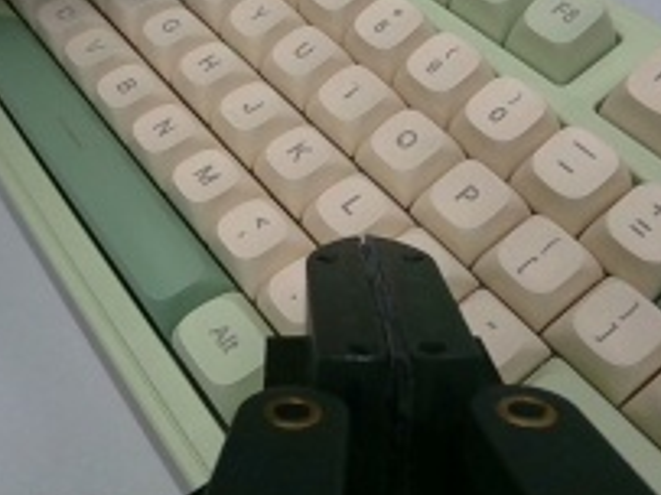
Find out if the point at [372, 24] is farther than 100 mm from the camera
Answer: Yes.
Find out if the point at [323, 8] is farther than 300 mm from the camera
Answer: No.
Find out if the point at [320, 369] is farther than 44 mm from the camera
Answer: Yes.
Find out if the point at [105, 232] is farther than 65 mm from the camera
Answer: Yes.
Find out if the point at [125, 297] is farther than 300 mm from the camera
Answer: No.
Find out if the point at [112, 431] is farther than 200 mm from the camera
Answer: No.
